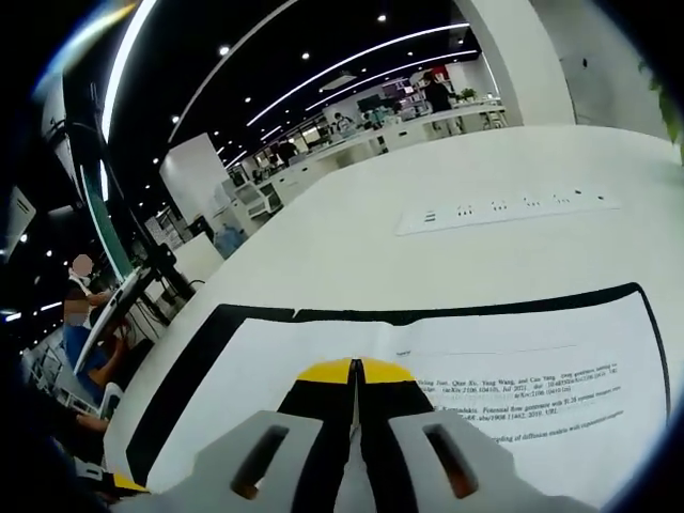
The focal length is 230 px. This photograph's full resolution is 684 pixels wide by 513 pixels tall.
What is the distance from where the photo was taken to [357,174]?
635 mm

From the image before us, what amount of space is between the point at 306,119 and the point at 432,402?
6.180 meters

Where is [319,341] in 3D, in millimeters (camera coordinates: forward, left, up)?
(164, 24, -61)

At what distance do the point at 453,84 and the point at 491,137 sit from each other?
6.169m

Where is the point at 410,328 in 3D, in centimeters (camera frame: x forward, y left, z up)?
(13.4, -3.8, -4.2)

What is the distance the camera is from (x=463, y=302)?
14.0 cm

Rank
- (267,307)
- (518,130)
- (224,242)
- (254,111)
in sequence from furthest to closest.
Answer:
(254,111) > (224,242) > (518,130) > (267,307)

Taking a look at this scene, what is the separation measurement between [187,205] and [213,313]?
4.487 metres

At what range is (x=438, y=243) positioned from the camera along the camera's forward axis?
0.685 ft

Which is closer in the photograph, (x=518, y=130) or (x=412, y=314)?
(x=412, y=314)

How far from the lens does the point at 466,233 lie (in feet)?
0.664

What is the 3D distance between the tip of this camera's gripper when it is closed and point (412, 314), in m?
0.054

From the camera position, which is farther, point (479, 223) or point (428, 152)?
point (428, 152)

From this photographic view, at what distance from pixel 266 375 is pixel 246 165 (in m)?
5.702

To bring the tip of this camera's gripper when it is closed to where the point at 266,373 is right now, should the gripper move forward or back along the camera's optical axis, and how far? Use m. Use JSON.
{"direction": "forward", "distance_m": 0.031}

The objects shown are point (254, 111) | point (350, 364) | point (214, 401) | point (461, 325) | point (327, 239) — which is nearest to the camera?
point (350, 364)

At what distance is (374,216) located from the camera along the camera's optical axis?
32.8cm

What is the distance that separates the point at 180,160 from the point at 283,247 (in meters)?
4.526

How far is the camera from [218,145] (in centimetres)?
428.6

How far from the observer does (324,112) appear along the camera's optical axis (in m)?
4.792

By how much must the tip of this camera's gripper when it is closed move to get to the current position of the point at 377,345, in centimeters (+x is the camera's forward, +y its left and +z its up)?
(0.9, -1.3, 0.9)

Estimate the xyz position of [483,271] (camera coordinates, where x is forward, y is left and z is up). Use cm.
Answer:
(15.4, -10.3, -0.8)

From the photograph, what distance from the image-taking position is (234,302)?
0.296m

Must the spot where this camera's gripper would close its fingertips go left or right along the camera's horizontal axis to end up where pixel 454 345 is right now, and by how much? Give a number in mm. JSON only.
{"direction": "right", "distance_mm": 53}

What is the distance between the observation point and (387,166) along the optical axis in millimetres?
583

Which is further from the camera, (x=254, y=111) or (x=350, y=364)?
(x=254, y=111)

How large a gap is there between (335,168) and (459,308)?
2.669 meters
